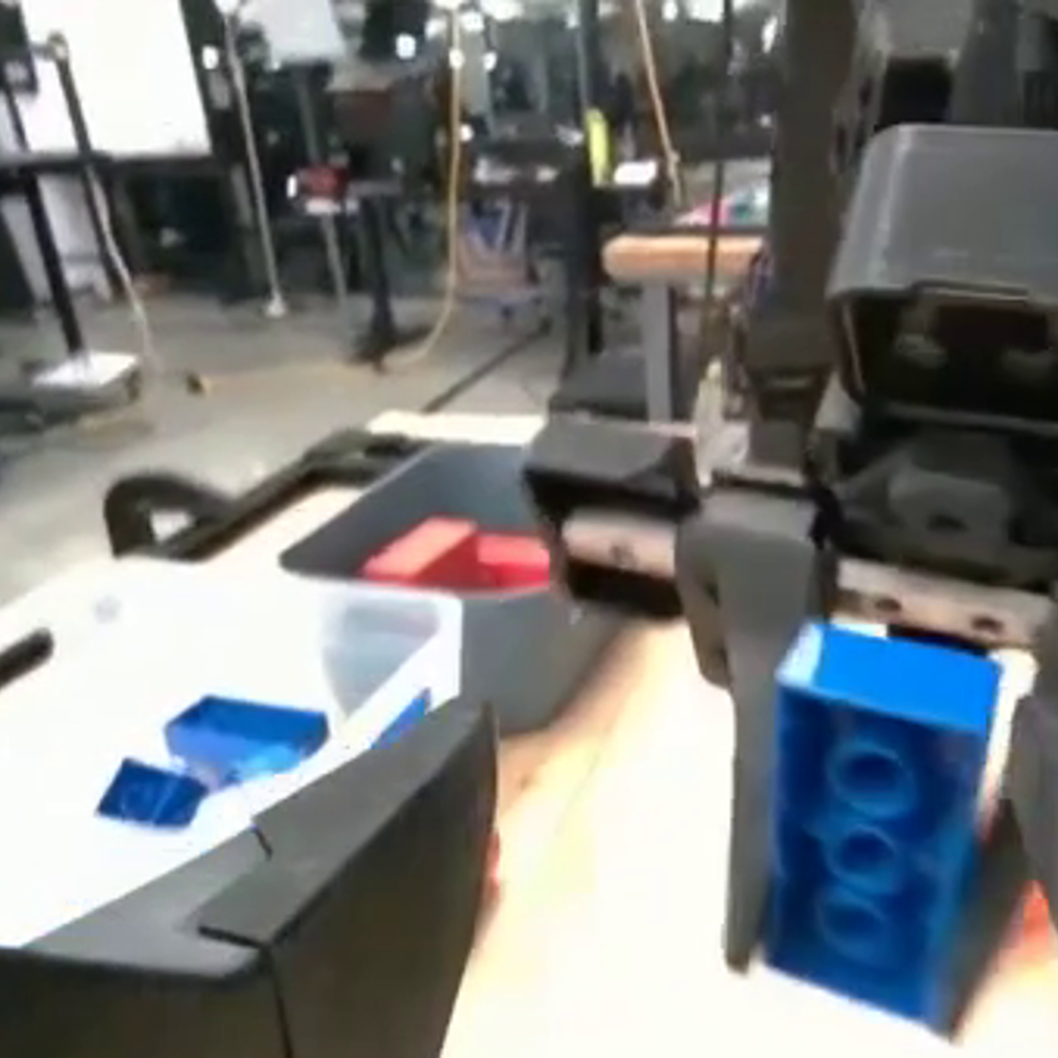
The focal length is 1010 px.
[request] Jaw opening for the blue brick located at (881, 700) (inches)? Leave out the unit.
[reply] 1
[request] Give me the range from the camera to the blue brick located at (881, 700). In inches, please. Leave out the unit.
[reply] 5
